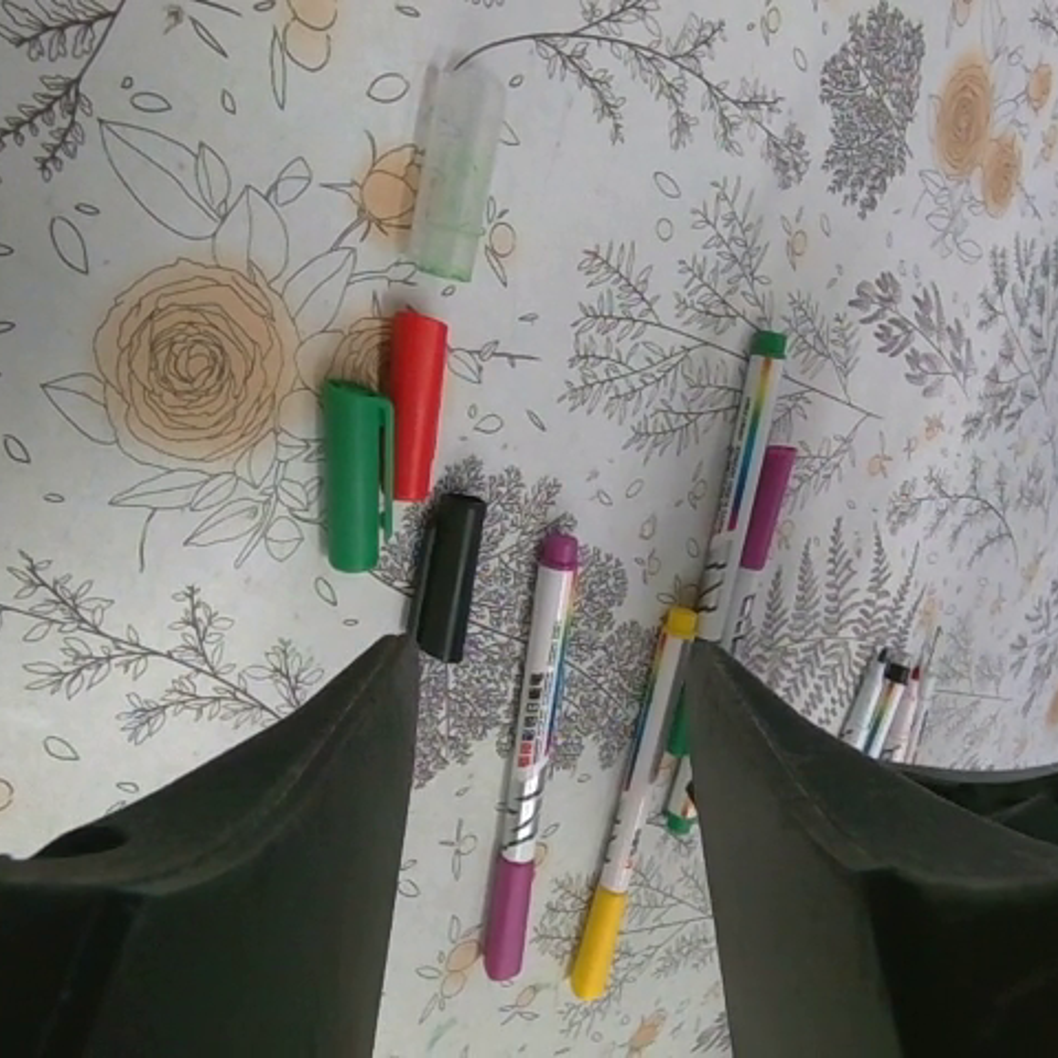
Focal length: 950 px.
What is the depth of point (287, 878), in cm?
7.7
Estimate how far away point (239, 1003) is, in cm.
6.6
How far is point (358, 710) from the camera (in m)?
0.11
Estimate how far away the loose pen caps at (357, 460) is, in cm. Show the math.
Actual span ≈ 4.1 cm
Endpoints: (357, 384), (357, 571)
Span in pixels = 571 - 384 = 187 px
Depth = focal length · actual span / span in pixels = 950 · 4.1 / 187 = 20.8 cm
